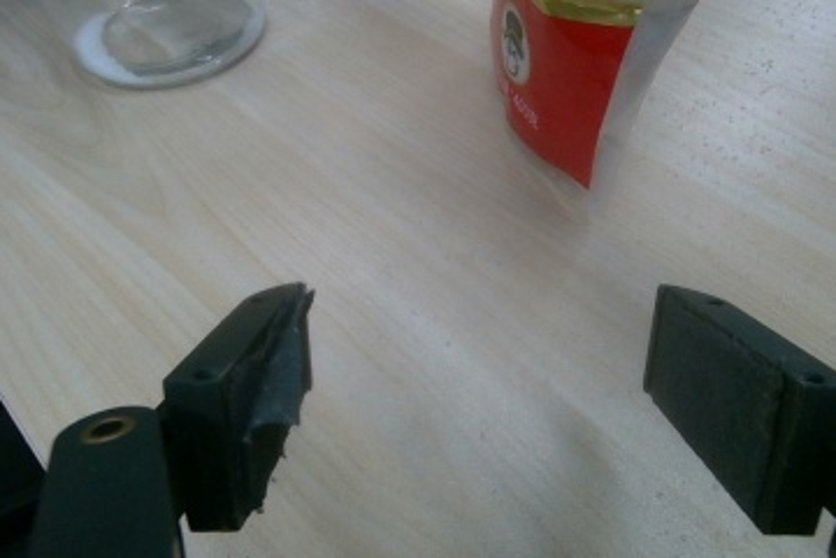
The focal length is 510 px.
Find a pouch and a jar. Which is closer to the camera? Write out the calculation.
Pouch: pixel (567, 80), depth ≈ 13.4 cm
Jar: pixel (166, 29), depth ≈ 21.2 cm
Comparison: 13.4 < 21.2
Closer to the camera: pouch
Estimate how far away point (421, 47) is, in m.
0.207
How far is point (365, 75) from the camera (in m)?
0.199
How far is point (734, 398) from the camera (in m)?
0.075
